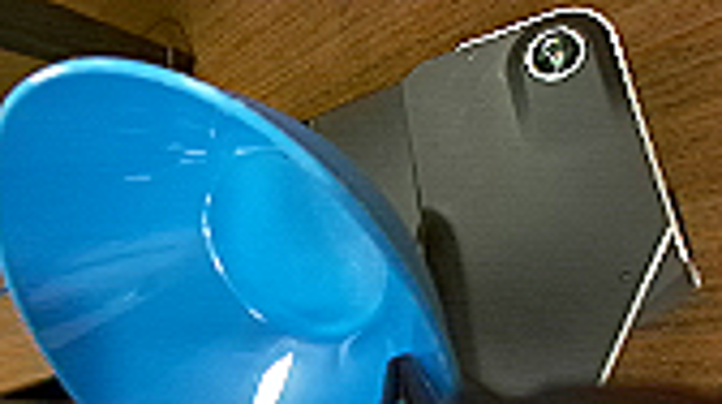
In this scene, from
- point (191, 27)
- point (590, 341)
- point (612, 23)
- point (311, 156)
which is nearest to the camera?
point (311, 156)

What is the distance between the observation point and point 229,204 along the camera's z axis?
6.65 inches

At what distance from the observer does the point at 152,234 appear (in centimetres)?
16.2

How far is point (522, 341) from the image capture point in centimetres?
39.5

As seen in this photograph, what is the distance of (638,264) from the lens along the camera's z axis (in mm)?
348

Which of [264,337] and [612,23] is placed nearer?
[264,337]

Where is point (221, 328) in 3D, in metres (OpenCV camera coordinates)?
(-0.063, 0.057, 0.175)

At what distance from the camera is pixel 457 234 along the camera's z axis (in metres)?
0.44

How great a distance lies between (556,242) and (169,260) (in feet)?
1.18

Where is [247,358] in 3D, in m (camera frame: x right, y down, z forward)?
(-0.051, 0.071, 0.175)

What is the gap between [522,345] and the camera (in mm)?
395

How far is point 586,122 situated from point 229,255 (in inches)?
14.72

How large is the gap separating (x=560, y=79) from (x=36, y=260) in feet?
1.47

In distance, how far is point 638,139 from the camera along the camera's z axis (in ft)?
1.20

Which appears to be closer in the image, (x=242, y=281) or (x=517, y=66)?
(x=242, y=281)

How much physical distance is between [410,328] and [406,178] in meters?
0.40

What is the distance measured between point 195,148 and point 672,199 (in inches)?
16.56

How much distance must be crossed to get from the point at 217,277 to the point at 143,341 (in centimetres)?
3.8

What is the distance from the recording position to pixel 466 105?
1.499ft

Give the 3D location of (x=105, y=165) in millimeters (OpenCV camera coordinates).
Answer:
(-92, -13, 140)

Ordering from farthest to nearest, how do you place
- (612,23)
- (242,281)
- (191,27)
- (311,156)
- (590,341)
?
(191,27)
(612,23)
(590,341)
(242,281)
(311,156)

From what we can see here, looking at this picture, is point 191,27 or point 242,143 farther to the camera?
point 191,27

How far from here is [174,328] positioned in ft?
0.55
